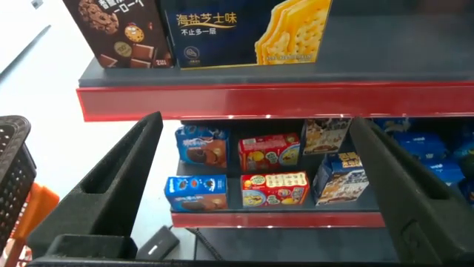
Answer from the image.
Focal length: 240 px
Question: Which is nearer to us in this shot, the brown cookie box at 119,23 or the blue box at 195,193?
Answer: The brown cookie box.

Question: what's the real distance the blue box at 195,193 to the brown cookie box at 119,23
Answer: About 33.8 centimeters.

